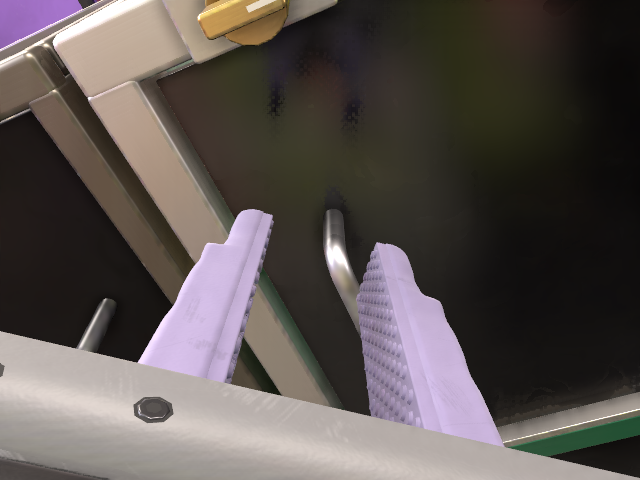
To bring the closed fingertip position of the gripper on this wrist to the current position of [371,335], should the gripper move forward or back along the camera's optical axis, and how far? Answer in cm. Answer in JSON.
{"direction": "back", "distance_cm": 3.5}

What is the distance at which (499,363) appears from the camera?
31.7 cm

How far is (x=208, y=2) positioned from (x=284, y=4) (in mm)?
32

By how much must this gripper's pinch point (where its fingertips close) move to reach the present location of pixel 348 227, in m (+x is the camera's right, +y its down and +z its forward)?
(0.015, -0.013, 0.079)

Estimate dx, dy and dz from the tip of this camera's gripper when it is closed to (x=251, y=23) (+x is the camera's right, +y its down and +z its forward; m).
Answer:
(-0.023, -0.085, 0.007)

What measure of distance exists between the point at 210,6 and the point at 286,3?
27mm

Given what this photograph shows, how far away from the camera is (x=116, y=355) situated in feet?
1.09

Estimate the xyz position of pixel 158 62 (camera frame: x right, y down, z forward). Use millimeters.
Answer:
(-64, -70, 210)

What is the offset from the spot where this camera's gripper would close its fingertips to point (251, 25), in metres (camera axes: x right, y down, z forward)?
(-0.023, -0.084, 0.007)

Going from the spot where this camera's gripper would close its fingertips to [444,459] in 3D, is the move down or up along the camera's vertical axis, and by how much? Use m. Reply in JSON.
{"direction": "down", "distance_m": 0.023}

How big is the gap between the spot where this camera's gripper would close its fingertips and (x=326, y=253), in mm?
49

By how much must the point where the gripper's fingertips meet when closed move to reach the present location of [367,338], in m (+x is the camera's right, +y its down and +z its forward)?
(0.015, 0.022, -0.030)

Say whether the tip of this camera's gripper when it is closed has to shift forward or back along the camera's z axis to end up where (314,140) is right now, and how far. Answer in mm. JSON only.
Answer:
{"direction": "forward", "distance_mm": 54}

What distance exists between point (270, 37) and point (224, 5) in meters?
0.03

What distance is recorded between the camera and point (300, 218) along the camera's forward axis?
262mm

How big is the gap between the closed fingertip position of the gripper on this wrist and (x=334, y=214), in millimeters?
72

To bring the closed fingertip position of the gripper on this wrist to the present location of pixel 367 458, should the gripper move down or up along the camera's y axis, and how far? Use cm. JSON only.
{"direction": "down", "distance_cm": 2.1}

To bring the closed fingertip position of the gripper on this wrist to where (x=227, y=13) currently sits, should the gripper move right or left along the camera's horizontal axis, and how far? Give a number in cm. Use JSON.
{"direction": "left", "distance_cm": 2.9}

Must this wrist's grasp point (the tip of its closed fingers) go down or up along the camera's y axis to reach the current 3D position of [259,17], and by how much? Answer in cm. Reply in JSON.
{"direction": "up", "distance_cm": 8.0}

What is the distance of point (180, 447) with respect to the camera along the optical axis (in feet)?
0.20
